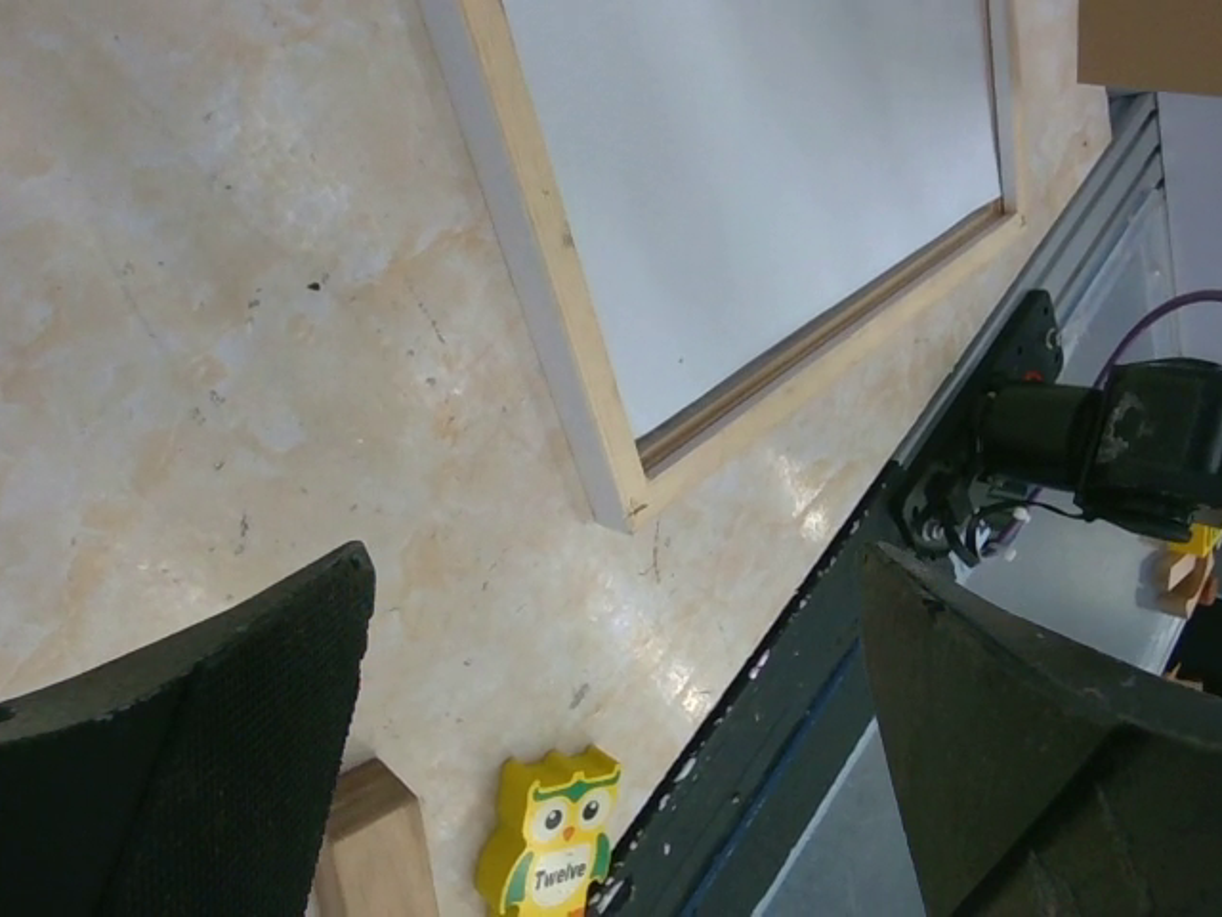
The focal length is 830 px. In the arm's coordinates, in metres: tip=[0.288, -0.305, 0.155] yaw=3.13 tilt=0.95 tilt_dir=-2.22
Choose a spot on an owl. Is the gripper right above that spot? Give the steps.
Owl: pixel (548, 851)
Spot straight below the gripper: (330, 468)
Offset right in the picture ~ 0.075 m
Offset up in the picture ~ -0.158 m
Picture right, in the arm's axes = (cos(yaw), sin(yaw)) = (cos(3.13), sin(3.13)) = (-1.000, 0.012)
Picture up, in the arm's axes = (-sin(yaw), cos(yaw)) = (-0.012, -1.000)
Move = offset right * picture right + offset up * picture up = 0.075 * (-1.000, 0.012) + (-0.158) * (-0.012, -1.000) = (-0.073, 0.159) m
Goal = tip + move = (0.288, -0.305) + (-0.073, 0.159) = (0.215, -0.146) m
Length of the move = sqrt((-0.073)**2 + 0.159**2) = 0.175 m
Lined up (within 0.02 m)? 0.175 >= 0.02, so no
